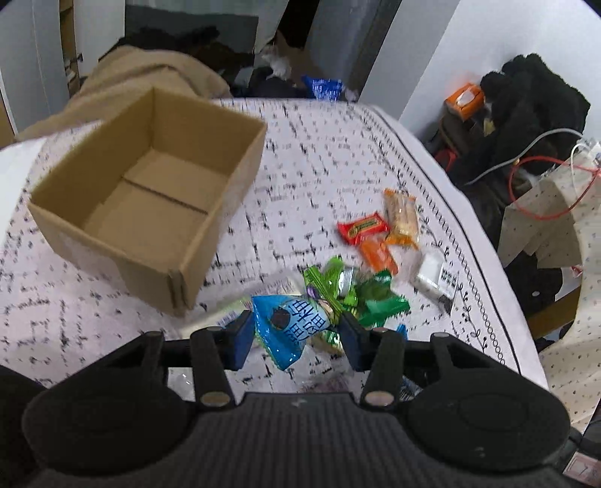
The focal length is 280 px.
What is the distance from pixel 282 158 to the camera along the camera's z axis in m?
0.387

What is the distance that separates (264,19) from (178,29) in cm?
57.6

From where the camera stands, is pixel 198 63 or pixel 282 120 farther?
pixel 198 63

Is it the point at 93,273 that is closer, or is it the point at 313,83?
the point at 93,273

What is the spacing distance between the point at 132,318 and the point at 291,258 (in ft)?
0.580

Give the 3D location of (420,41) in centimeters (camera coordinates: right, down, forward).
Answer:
(39.0, -65.9, 63.5)

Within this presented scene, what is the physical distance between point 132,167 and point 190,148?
0.257ft

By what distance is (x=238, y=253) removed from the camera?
29.4 centimetres

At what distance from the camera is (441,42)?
57.8 centimetres

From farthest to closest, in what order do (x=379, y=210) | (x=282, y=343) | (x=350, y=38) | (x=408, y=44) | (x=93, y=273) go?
1. (x=350, y=38)
2. (x=408, y=44)
3. (x=379, y=210)
4. (x=93, y=273)
5. (x=282, y=343)

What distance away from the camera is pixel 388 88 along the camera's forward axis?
834 mm

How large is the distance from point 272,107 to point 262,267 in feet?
1.017

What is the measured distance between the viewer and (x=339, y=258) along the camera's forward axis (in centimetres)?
31.6

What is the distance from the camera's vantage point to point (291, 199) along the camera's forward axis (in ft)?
1.141

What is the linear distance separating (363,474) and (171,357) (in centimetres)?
7.4

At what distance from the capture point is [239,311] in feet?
0.748

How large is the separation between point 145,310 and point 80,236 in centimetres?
10.3

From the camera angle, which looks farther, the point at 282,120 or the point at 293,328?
the point at 282,120

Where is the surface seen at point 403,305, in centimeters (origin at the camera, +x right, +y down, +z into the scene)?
(9.5, 5.0, 23.4)

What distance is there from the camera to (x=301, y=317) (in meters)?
0.142

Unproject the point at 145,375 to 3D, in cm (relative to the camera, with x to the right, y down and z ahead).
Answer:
(-4.1, 3.4, 6.2)

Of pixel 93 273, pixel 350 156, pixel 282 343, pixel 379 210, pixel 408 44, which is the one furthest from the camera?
pixel 408 44

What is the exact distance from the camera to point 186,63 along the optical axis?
64.8 cm
